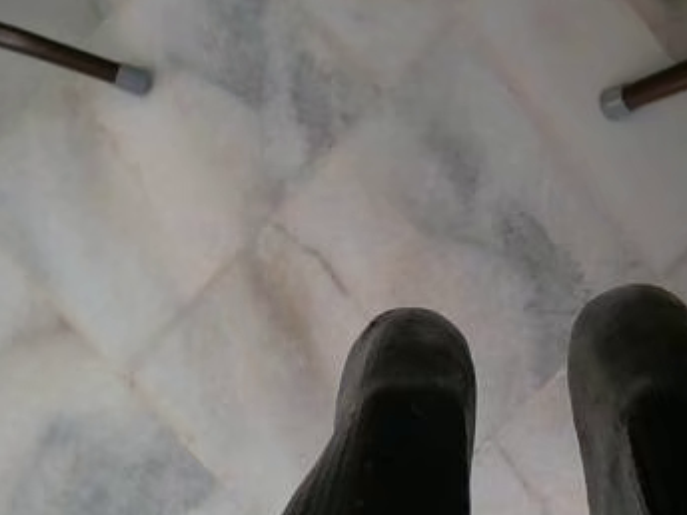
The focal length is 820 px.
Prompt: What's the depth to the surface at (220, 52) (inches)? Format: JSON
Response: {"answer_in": 29.9}

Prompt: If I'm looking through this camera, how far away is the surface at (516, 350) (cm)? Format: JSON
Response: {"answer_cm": 63.5}

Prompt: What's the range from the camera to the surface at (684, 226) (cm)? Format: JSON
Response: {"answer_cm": 60.3}

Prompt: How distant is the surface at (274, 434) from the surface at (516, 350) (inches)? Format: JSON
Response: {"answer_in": 8.5}

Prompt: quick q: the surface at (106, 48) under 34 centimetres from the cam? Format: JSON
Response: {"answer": false}

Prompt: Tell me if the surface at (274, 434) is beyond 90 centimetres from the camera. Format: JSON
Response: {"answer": false}

